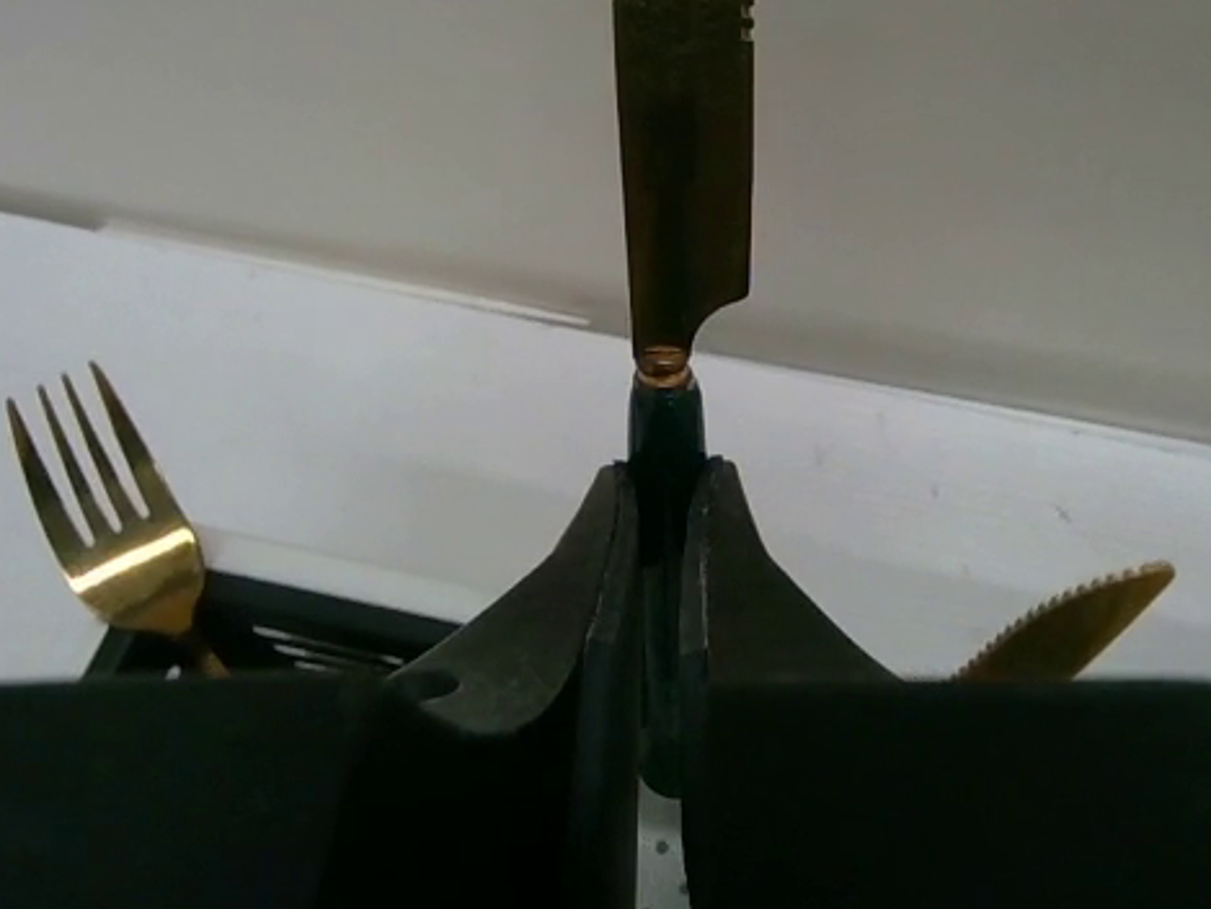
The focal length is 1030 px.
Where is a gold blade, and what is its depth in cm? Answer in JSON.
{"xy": [1049, 644], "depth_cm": 17.5}
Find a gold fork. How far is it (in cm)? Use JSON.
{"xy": [135, 569], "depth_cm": 20.2}
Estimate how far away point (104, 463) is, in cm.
20.4
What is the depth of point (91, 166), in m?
0.413
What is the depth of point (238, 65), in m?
0.345
